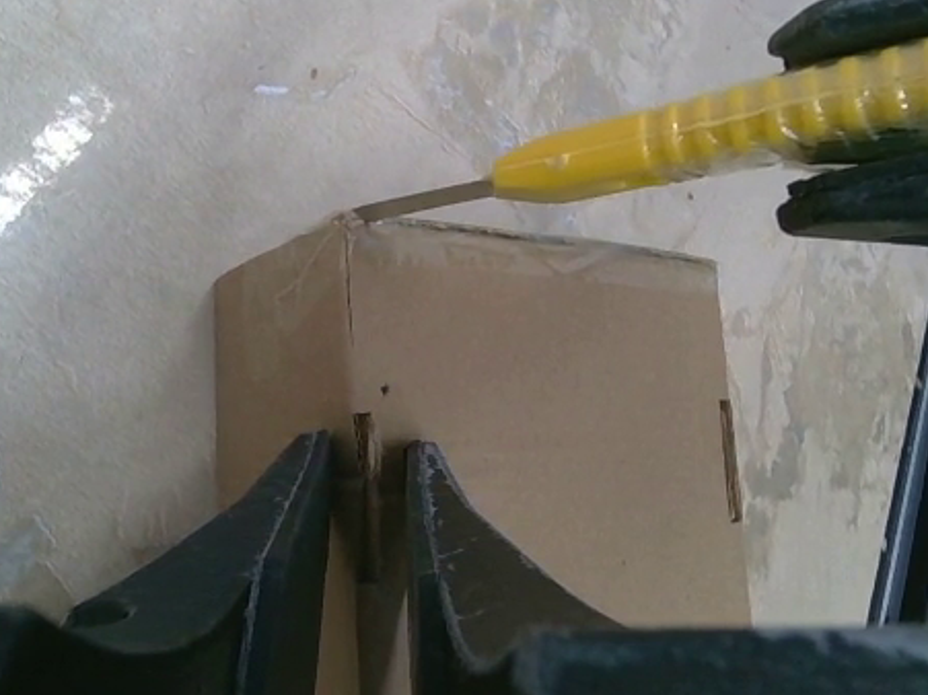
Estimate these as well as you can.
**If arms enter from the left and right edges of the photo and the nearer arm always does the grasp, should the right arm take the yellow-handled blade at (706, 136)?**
yes

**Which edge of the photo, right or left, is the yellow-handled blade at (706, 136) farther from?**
left

